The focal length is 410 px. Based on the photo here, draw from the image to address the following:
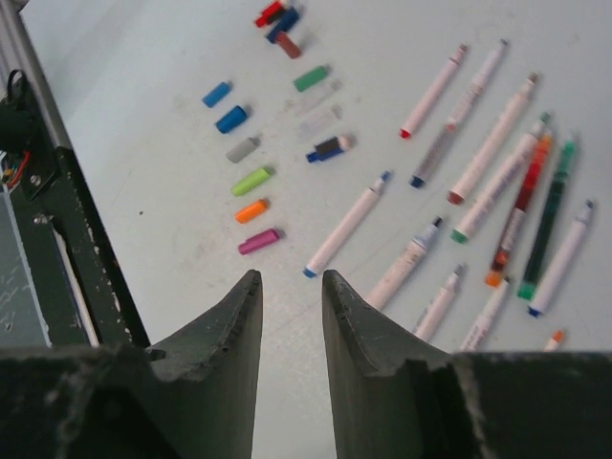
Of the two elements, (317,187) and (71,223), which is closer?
(317,187)

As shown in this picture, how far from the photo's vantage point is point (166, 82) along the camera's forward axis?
48.2 cm

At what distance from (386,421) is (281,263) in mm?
327

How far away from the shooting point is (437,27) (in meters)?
0.35

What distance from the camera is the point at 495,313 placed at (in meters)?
0.30

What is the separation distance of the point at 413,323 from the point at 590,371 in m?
0.30

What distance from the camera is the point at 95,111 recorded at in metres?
0.53

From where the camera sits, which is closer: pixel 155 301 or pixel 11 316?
pixel 155 301

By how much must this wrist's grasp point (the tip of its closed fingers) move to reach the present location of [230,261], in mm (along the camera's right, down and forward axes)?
(-69, 14, 256)

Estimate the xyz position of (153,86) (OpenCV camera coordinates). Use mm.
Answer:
(-185, -173, 491)

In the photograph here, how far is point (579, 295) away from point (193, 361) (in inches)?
11.56

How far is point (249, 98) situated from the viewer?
42.5 centimetres

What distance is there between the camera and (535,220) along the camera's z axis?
0.980ft

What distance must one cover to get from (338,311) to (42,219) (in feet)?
1.84

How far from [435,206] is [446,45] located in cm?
13.7

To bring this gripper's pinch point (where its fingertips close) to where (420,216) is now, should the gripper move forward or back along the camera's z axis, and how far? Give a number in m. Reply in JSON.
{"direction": "forward", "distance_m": 0.185}

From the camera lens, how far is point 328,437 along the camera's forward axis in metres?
0.34

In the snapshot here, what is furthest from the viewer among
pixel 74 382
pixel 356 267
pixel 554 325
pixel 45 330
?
pixel 45 330

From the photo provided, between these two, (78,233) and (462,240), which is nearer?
(462,240)

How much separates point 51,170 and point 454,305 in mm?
525

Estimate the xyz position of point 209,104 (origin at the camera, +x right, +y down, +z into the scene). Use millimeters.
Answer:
(-104, -135, 441)

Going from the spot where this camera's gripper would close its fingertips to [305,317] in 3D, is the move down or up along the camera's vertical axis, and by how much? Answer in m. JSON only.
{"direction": "down", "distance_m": 0.060}

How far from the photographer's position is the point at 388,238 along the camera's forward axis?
0.34 meters

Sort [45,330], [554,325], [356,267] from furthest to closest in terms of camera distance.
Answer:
[45,330], [356,267], [554,325]

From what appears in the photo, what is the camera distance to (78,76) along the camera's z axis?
0.56 metres

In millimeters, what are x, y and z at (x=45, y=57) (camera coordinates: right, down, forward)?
(-393, -259, 602)

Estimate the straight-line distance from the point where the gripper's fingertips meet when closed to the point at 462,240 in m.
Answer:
0.20
